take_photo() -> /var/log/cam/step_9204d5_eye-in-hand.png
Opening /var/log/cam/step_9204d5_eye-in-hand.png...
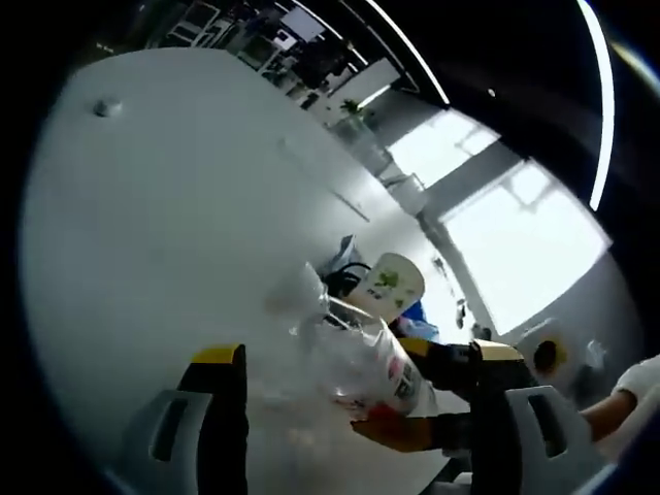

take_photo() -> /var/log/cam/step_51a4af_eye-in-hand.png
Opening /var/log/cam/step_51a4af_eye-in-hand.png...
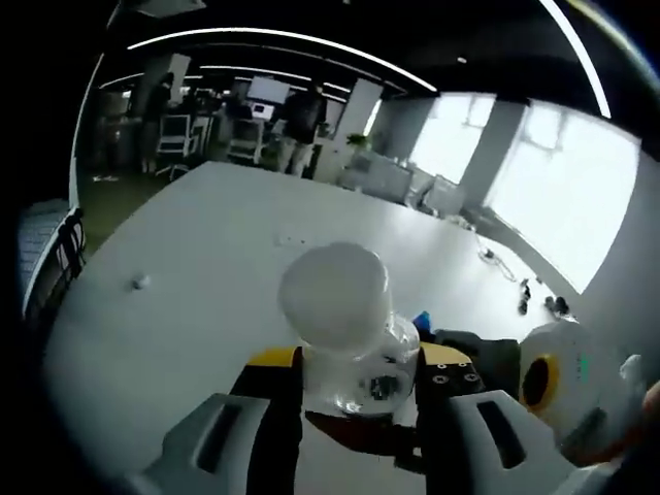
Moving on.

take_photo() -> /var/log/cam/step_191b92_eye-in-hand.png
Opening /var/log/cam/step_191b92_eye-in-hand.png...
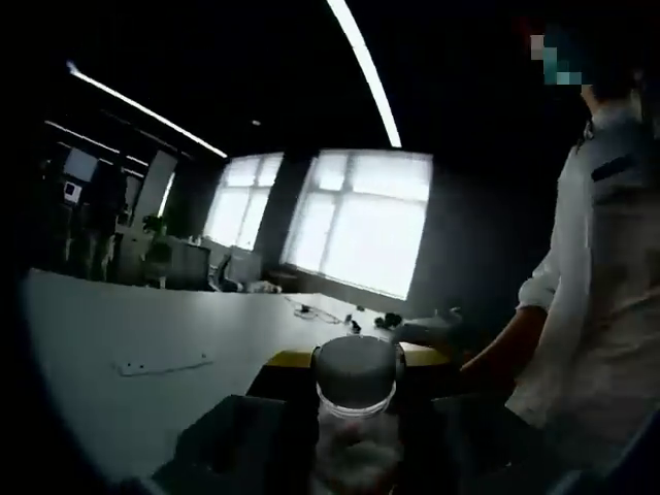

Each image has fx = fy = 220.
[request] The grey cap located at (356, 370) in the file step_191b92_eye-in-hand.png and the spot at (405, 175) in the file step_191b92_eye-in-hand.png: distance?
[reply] 2746 mm.
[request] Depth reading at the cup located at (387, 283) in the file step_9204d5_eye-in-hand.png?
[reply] 232 mm.
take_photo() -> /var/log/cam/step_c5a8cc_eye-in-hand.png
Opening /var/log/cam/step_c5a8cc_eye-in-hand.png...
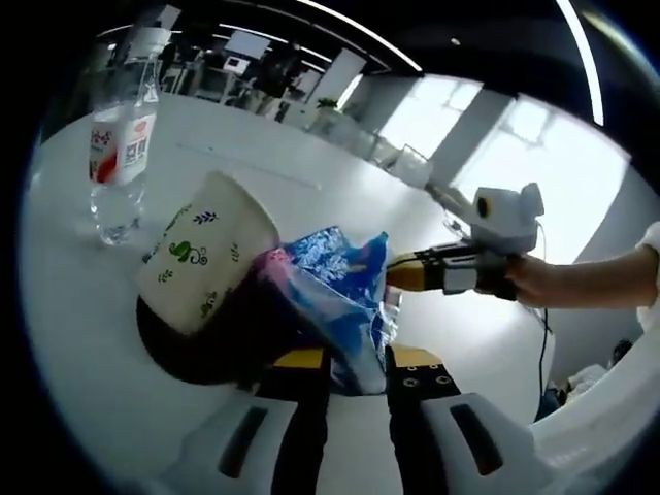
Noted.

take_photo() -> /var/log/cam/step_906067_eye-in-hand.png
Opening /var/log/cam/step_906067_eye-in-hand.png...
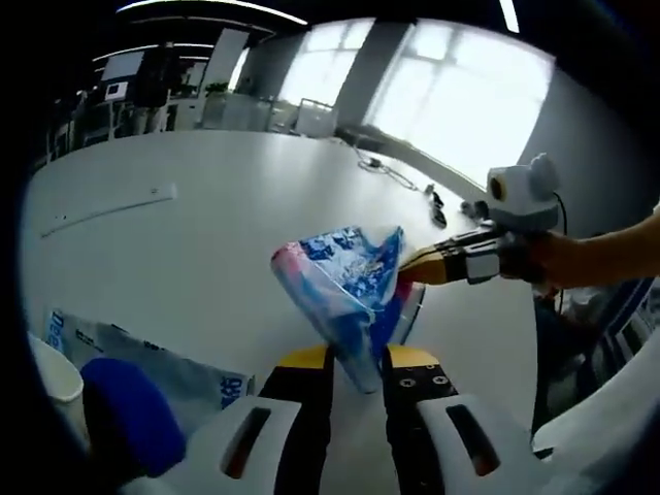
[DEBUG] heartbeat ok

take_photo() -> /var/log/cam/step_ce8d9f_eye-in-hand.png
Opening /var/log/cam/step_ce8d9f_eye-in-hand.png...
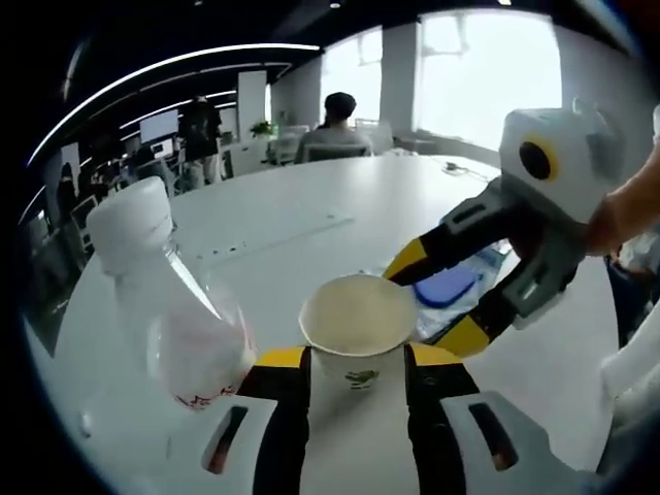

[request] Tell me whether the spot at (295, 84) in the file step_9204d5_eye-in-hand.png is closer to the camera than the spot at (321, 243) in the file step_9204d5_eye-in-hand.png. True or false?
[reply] False.
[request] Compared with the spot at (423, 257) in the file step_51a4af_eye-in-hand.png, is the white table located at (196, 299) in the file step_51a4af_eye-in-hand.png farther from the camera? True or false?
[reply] False.
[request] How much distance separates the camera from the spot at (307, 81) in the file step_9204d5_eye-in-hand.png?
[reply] 1885 mm.
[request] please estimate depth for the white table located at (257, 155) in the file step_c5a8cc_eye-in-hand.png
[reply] 399 mm.
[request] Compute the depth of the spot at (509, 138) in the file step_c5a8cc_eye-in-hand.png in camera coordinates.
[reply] 1842 mm.
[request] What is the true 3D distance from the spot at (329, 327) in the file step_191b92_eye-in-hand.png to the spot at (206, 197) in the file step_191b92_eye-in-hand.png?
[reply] 4440 mm.
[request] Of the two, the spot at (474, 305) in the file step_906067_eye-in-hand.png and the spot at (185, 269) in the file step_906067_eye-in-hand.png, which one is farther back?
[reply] The spot at (474, 305) in the file step_906067_eye-in-hand.png.
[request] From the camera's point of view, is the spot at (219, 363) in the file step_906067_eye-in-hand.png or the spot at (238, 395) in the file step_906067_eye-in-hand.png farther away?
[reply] The spot at (219, 363) in the file step_906067_eye-in-hand.png.
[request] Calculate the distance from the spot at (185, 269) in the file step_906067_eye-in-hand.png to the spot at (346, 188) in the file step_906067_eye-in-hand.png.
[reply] 429 mm.
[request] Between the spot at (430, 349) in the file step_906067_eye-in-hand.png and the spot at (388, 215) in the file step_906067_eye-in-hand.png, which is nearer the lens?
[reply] The spot at (430, 349) in the file step_906067_eye-in-hand.png.
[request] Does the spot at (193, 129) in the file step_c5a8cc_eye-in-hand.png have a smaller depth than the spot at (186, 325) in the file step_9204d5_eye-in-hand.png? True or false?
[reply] False.
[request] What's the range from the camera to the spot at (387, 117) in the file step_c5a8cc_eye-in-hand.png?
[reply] 3886 mm.
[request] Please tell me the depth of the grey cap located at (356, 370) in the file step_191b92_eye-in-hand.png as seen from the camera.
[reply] 90 mm.
